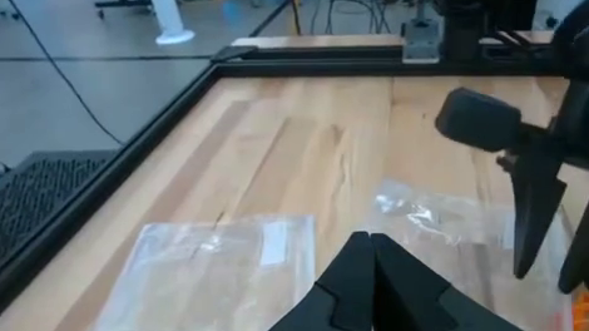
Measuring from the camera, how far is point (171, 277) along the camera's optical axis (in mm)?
329

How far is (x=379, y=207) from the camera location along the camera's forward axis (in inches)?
14.13

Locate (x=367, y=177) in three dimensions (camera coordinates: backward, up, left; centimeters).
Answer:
(-39.8, -1.2, -7.3)

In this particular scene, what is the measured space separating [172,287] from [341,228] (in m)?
0.14

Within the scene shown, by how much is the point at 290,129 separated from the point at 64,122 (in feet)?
7.32

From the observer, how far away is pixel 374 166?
1.346ft

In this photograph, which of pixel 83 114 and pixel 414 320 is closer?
pixel 414 320

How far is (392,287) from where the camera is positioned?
7.3cm

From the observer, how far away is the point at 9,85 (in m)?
2.91

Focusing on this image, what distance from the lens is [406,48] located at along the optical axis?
1.942 feet

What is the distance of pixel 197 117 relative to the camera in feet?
1.82

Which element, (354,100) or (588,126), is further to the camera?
(354,100)

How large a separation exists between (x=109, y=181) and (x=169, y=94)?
2.14 metres

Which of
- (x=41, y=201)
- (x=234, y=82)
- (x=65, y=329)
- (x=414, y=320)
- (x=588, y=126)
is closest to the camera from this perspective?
(x=414, y=320)

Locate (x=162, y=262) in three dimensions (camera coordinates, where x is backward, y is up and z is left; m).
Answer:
(-0.344, -0.080, 0.108)

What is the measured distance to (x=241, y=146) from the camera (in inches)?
18.86

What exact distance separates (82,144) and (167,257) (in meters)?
1.99

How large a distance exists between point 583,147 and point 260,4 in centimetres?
403.7

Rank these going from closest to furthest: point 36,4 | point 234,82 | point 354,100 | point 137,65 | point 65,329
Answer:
1. point 65,329
2. point 354,100
3. point 234,82
4. point 137,65
5. point 36,4

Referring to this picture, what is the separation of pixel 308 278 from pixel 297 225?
2.42 inches

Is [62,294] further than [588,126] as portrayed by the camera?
Yes

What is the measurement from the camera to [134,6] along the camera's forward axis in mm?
4024

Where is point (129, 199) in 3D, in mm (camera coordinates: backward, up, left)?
(-423, -35, 163)
